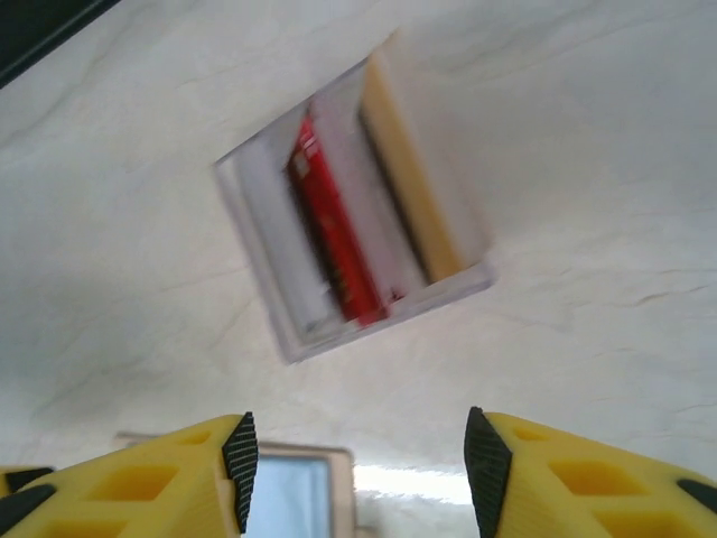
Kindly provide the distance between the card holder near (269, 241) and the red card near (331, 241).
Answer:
0.069 metres.
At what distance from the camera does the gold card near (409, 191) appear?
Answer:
0.170 metres.
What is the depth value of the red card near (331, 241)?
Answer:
0.194 metres.
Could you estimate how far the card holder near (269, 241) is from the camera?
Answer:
0.251 metres.
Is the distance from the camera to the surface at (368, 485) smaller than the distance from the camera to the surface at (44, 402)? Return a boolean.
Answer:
True
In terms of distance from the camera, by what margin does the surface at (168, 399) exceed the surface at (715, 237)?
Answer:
0.076 metres.
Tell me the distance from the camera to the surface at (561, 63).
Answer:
0.213 metres.
